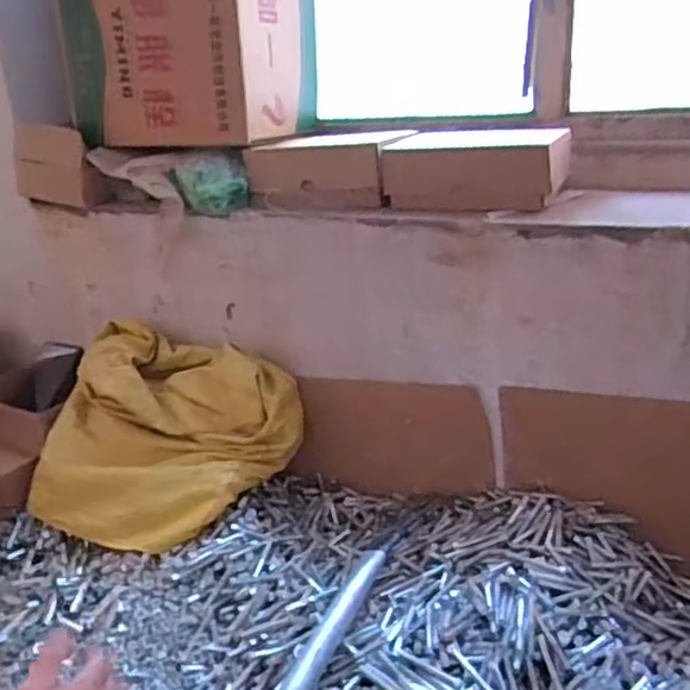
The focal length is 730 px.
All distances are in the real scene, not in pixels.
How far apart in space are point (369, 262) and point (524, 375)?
208 millimetres

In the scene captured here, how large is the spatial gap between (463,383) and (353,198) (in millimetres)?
241

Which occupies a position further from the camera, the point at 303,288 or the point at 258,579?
the point at 303,288

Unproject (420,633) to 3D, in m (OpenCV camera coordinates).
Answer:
(0.068, 0.258, 0.654)

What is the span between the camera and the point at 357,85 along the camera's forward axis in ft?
3.212

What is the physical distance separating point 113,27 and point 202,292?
0.336 metres

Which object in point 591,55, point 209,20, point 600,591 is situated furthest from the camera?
point 591,55

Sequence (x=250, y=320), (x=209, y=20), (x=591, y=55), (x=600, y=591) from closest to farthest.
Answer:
(x=600, y=591) < (x=209, y=20) < (x=250, y=320) < (x=591, y=55)

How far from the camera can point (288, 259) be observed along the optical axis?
861 millimetres

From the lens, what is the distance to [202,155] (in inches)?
34.52

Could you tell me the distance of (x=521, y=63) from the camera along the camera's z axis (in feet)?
2.864

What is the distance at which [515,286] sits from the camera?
749 mm

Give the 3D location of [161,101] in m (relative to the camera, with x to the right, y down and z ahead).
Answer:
(-0.225, -0.298, 0.894)

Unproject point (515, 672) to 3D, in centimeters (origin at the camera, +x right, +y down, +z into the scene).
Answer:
(14.5, 27.9, 62.3)

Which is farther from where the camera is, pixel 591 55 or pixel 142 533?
pixel 591 55

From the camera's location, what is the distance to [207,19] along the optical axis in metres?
0.829

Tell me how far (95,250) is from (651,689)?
0.845 meters

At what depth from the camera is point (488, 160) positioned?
2.463 ft

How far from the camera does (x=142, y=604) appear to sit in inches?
30.48

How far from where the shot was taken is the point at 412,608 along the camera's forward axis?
2.249ft

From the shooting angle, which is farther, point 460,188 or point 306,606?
point 460,188

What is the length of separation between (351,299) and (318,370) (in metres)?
0.108

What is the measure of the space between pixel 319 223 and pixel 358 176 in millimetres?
68
